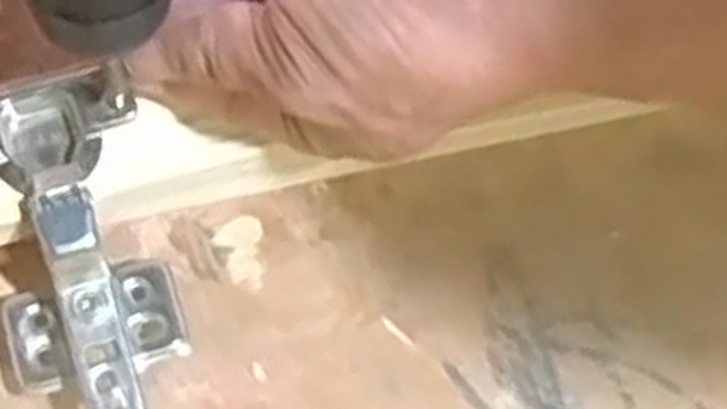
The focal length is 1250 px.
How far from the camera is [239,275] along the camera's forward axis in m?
0.417

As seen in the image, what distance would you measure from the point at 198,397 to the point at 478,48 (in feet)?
0.512

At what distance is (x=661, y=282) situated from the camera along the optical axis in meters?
0.442

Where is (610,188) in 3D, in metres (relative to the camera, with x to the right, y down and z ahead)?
(0.085, -0.006, 0.451)

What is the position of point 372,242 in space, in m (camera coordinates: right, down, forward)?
(0.003, 0.013, 0.429)

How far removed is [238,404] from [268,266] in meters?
0.047

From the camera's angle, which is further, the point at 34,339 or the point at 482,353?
the point at 482,353

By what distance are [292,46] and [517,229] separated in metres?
0.145

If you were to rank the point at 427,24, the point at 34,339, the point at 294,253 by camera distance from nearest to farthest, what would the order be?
the point at 427,24
the point at 34,339
the point at 294,253

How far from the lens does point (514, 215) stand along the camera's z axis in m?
0.443

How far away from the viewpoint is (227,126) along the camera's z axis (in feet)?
1.272

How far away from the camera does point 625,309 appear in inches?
17.24

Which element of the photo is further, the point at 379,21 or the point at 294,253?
the point at 294,253

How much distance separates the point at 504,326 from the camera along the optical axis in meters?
0.428

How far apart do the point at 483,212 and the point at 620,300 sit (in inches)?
2.12

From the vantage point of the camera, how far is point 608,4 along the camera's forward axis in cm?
30.6

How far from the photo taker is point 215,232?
1.377 ft

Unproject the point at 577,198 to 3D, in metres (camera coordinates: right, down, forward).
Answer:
(0.074, -0.002, 0.448)

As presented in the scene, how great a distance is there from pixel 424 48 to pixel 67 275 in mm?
129

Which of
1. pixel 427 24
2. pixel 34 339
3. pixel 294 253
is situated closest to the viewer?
pixel 427 24

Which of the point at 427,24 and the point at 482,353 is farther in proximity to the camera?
the point at 482,353

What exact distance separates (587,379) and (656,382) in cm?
2.2

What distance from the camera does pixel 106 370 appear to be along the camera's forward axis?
1.211 ft
